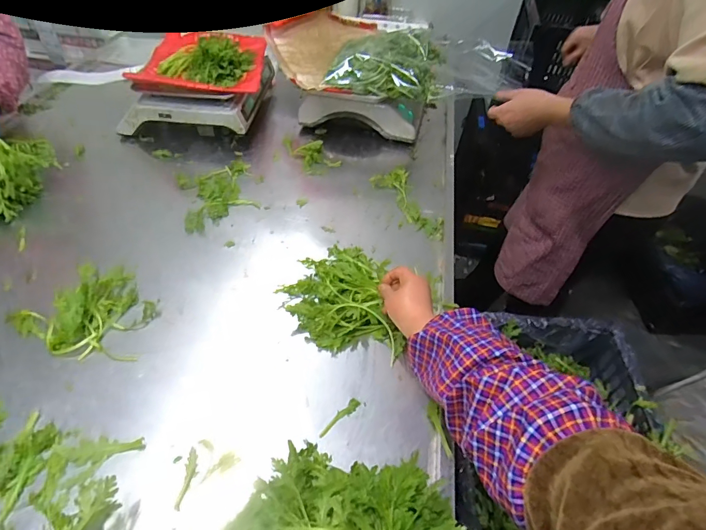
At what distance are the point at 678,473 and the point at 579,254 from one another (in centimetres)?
71.7

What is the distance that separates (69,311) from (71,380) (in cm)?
9.8

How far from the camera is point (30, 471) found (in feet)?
1.617

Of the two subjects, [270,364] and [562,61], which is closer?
[270,364]

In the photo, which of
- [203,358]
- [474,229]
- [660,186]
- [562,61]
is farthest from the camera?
[474,229]

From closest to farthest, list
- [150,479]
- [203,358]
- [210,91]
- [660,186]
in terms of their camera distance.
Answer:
[150,479]
[203,358]
[660,186]
[210,91]

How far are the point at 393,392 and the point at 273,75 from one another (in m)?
0.983

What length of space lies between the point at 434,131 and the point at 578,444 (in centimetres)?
93.0

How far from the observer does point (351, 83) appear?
2.971ft

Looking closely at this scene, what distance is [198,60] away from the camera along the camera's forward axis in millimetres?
972

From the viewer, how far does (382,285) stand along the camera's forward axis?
64.9 cm

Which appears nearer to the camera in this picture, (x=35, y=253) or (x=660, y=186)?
(x=35, y=253)

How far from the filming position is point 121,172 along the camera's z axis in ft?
2.999

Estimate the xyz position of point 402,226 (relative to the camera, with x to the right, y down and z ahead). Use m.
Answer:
(0.099, -0.076, 0.822)

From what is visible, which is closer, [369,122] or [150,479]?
[150,479]

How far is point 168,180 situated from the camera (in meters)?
0.895

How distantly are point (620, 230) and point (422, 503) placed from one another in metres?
1.707

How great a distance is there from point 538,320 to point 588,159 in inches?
12.79

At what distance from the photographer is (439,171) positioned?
957 millimetres

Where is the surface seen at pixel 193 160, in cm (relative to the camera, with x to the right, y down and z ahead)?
(-36.5, -24.1, 95.5)

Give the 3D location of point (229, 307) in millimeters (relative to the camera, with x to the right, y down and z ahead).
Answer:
(-201, 69, 679)

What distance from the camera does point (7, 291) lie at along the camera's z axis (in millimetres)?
666

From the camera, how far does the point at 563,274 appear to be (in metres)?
0.941
